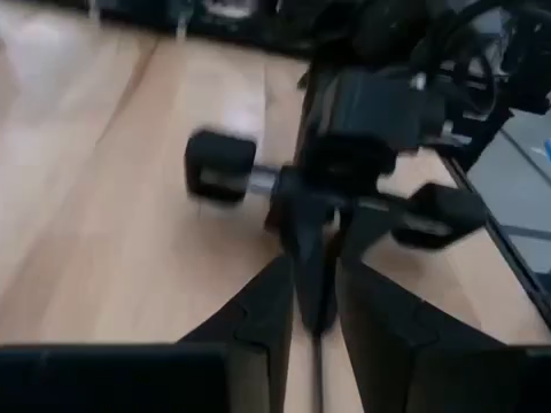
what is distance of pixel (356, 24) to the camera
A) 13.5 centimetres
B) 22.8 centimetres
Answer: B
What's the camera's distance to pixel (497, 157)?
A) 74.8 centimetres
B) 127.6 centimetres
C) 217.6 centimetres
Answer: C
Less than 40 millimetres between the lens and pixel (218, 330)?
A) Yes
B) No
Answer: B
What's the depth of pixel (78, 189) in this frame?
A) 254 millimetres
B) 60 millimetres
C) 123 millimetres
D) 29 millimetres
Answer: A
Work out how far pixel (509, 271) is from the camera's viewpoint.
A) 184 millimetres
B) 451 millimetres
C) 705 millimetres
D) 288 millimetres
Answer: D
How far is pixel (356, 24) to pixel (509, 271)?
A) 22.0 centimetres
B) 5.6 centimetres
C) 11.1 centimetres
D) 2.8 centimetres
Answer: A
